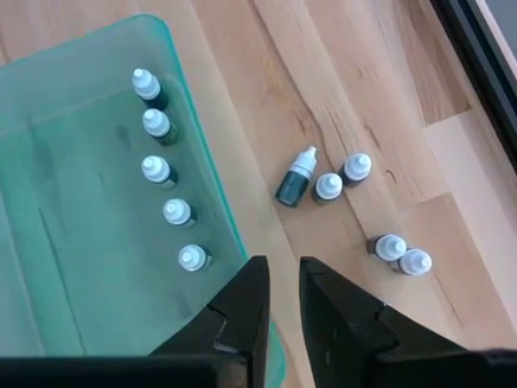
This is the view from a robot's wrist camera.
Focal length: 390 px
**Question:** whats the distance to the cap at pixel [146, 84] from the gripper fingers
I need it in centimeters. Number only.
**Answer:** 21.9

**Question:** Which way should the end effector shift to line up with the small white-capped bottle at pixel [159, 172], left or right?
**Answer:** left

**Question:** If the gripper moves 30 cm in the direction it points, is it still short of the small white-capped bottle at pixel [159, 172], or not? Return a boolean.
**Answer:** false

